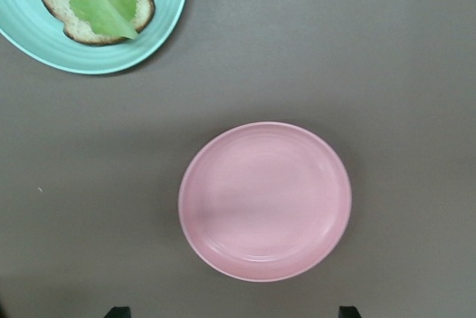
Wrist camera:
Check whether the pink plate at (264, 201) sits less than 16cm away from the jaw tips.
no

